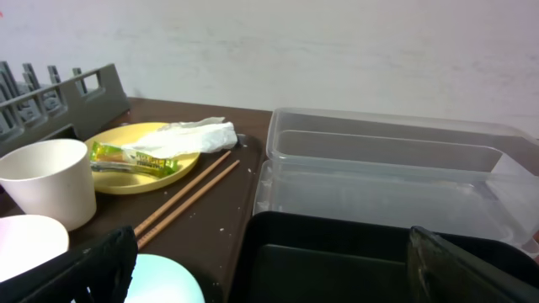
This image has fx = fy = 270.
What is the lateral distance, with direction, from the gripper tips to the yellow plate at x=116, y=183? Roughly is fine.

Lining my fingers up with the yellow plate takes a sideways move of 8 in to the left.

How far forward is the yellow plate, measured from the fingertips along where the gripper points? Roughly is fine.

Measured along the approach axis, the fingertips are short of the yellow plate by 10 in.

